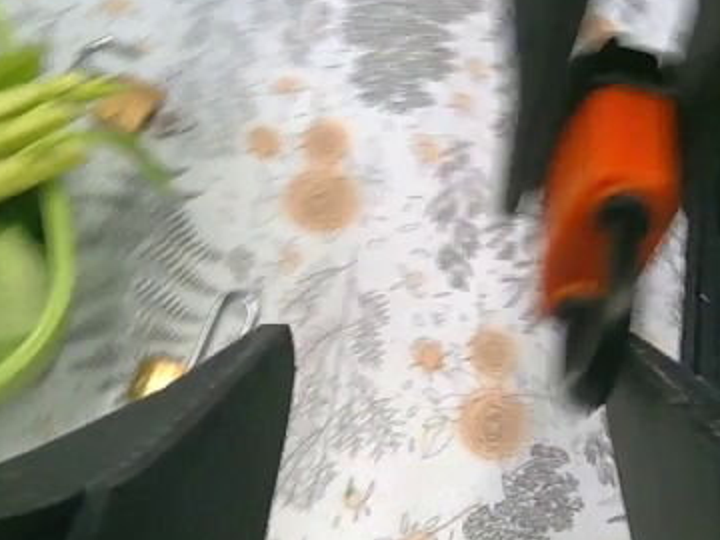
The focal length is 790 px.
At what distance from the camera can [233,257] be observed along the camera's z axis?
0.478 metres

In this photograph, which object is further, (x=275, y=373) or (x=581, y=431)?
(x=581, y=431)

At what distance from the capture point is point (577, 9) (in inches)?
5.44

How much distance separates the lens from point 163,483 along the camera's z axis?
0.093m

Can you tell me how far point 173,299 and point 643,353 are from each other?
37.5cm

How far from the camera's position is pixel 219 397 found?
0.371 feet

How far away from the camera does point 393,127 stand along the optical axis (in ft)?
1.693

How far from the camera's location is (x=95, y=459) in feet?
0.290

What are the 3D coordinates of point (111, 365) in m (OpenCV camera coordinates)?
(-0.136, 0.052, 0.452)

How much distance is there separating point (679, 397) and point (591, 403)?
27 millimetres

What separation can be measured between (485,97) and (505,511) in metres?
0.269

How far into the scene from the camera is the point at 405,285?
0.475 metres

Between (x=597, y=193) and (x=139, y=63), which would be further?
(x=139, y=63)

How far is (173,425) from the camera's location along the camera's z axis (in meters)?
0.099

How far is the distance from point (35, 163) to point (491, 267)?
0.256 meters

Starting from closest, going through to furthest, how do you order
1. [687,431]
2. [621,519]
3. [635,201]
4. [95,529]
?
[95,529], [687,431], [635,201], [621,519]

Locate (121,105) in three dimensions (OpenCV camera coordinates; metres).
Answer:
(-0.146, -0.102, 0.501)

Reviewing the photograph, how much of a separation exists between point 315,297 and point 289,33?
193 millimetres

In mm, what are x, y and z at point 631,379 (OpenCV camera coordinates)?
(46, 19, 130)

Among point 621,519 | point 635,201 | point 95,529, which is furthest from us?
point 621,519

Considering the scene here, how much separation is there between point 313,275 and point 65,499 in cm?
40.3

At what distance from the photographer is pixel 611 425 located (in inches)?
5.80

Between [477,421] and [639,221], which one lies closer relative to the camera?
[639,221]
